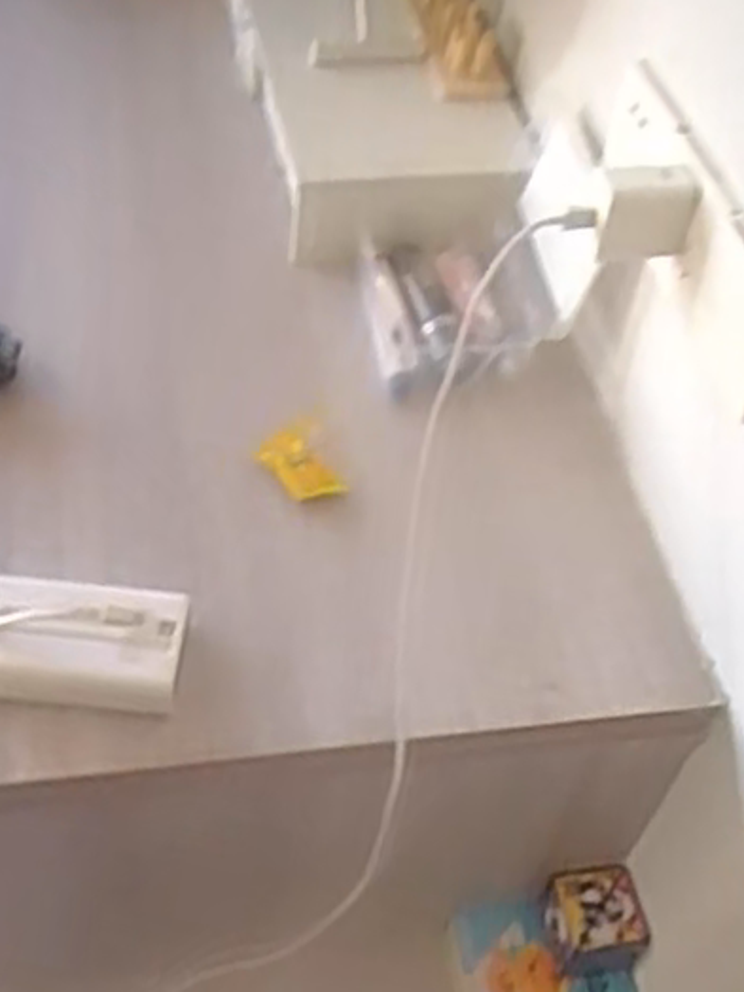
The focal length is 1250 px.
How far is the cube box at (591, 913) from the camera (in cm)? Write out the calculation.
Endpoints: (596, 865), (596, 975)
Physical size: about 8.0 cm
Size in the image = 975 - 865 = 110 px
Depth = focal length * physical size / size in the image = 1250 * 8.0 / 110 = 90.9 cm
